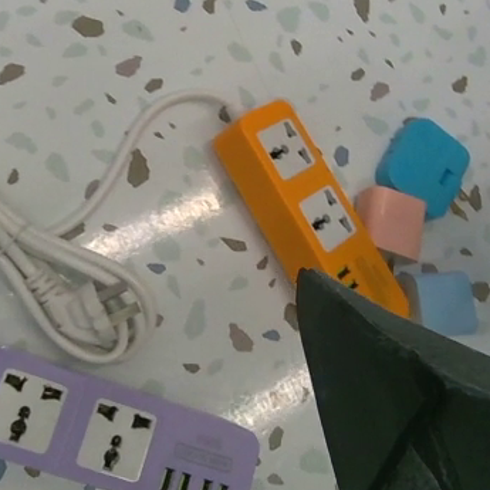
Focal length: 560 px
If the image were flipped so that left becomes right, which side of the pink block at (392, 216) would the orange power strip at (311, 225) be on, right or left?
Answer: Right.
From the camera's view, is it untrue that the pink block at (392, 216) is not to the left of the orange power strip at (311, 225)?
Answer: No.
